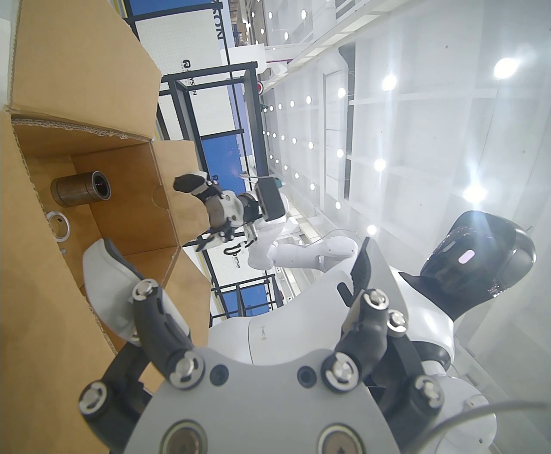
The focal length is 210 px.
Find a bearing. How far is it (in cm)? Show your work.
Pixel: (79, 189)
Edges: (77, 173), (83, 204)
Size in pixels = √((83 - 77)² + (204 - 173)²) = 32 px
True size ≈ 5.0 cm
Depth = focal length × true size / size in pixels = 210 × 5.0 / 32 = 32.8 cm
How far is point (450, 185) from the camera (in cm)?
381.0
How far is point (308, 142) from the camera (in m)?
7.30
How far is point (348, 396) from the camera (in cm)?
5.6
